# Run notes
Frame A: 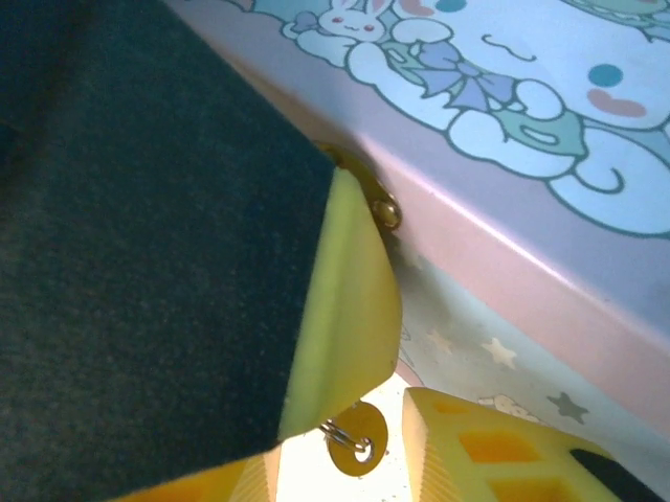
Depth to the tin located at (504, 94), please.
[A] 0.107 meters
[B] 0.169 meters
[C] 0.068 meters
[C]
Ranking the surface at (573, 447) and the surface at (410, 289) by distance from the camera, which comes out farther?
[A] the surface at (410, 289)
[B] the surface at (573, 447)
[A]
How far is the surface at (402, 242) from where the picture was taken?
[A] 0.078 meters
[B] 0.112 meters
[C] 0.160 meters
[A]
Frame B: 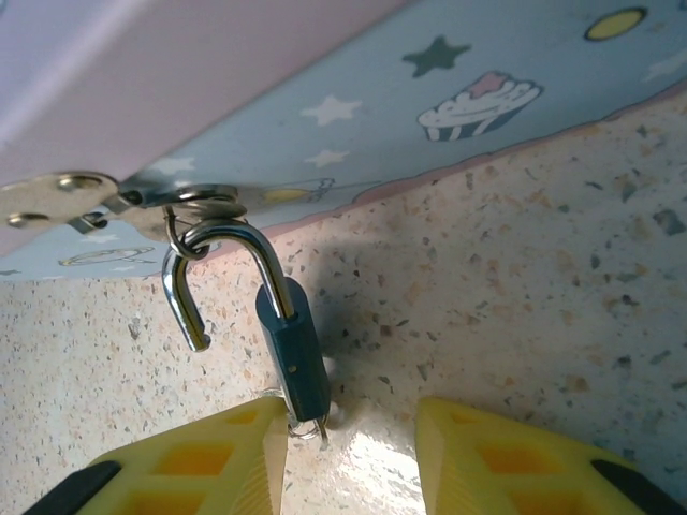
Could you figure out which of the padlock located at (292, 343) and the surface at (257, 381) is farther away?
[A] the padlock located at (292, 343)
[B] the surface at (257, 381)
[B]
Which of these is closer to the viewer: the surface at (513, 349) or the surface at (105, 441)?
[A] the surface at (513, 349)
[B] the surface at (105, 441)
[A]
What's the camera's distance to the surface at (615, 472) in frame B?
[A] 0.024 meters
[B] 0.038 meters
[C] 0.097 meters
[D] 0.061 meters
[D]
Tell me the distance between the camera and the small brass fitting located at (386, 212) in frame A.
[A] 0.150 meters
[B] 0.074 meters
[B]
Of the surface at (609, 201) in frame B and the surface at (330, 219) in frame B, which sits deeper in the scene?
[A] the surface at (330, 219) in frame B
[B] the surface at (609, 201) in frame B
[A]
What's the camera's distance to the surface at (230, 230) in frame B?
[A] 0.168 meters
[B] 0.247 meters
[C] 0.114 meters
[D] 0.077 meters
[D]
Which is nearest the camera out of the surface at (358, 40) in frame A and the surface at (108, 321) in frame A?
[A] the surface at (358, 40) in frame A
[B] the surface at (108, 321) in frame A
[B]
